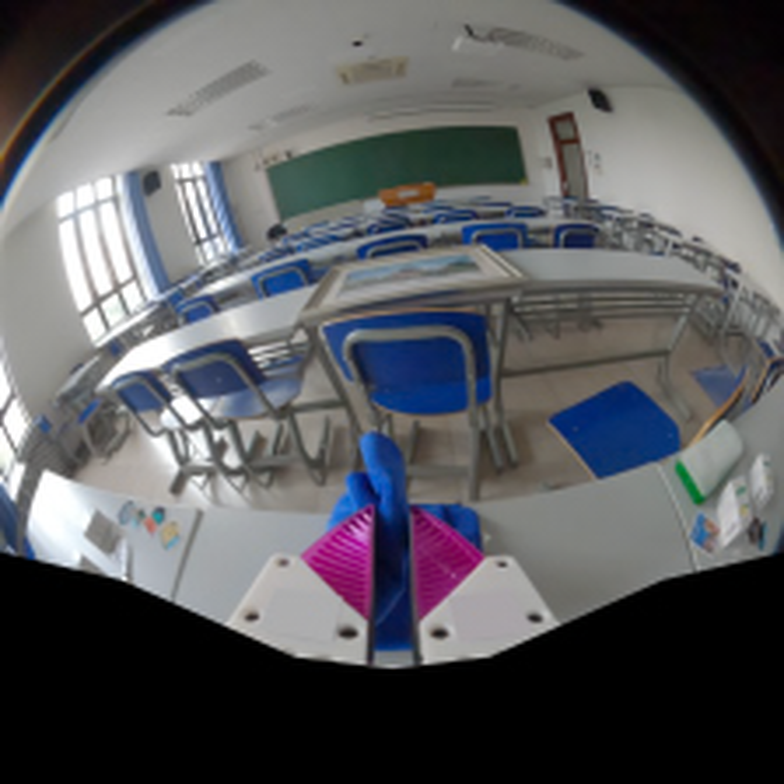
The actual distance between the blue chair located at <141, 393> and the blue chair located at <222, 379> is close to 46.2 cm.
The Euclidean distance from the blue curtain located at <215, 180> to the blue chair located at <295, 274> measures 607.9 cm.
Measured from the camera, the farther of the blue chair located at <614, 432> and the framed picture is the framed picture.
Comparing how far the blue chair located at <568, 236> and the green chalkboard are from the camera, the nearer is the blue chair.
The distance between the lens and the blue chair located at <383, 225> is 223.2 cm.
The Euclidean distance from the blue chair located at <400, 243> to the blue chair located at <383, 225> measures 98.5 cm.
